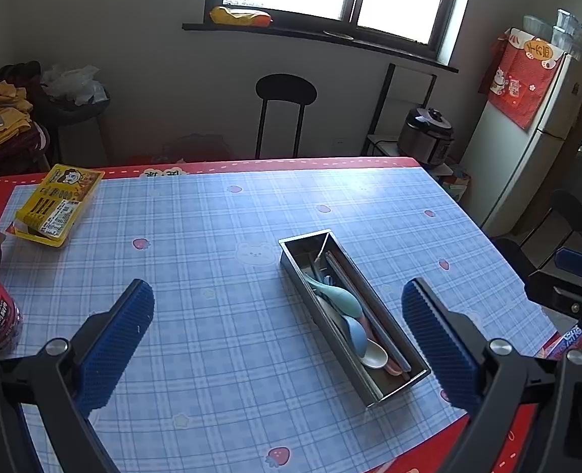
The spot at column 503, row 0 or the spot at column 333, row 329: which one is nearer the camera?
The spot at column 333, row 329
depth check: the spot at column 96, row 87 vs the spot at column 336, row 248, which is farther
The spot at column 96, row 87
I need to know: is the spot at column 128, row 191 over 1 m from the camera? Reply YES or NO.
NO
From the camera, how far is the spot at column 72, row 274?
About 0.39 m
